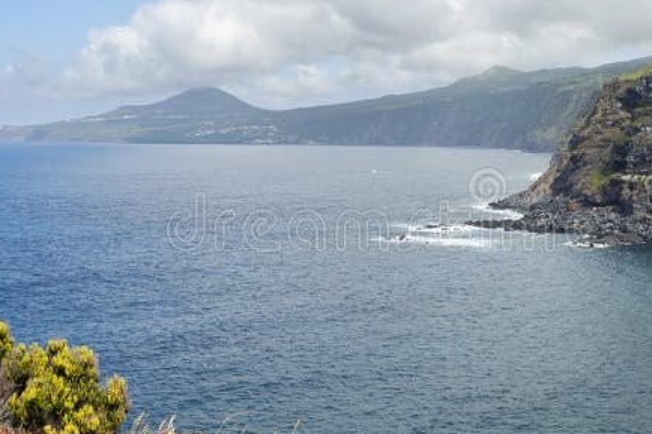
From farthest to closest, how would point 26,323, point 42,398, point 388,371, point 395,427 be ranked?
point 26,323 > point 388,371 > point 395,427 > point 42,398

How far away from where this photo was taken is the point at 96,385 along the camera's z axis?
26.7 meters

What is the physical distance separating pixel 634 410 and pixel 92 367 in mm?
41799

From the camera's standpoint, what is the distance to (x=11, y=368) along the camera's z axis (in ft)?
91.4

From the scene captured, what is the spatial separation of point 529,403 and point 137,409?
30.9 meters

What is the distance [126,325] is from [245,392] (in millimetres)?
24525

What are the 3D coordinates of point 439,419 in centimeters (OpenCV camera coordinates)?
(876, 1556, 5073)

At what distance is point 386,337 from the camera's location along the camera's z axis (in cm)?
7140

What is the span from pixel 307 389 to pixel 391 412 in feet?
27.8

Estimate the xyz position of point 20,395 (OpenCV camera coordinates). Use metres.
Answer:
(-11.08, 6.57, 25.92)

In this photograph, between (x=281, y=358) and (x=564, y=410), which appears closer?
(x=564, y=410)

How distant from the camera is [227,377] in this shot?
60545 millimetres

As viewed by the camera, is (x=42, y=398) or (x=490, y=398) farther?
(x=490, y=398)

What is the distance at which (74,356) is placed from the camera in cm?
2731

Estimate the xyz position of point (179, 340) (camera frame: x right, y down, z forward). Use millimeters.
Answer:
(-14862, 12802, 71307)

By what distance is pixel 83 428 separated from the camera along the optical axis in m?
23.9

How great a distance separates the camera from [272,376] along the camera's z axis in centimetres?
6083

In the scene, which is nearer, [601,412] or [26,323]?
[601,412]

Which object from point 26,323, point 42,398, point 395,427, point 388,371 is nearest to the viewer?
point 42,398

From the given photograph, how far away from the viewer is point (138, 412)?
5199 centimetres

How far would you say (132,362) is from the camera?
6473 cm

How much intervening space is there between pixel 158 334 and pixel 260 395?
68.9 ft

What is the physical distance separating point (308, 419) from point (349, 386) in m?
7.26
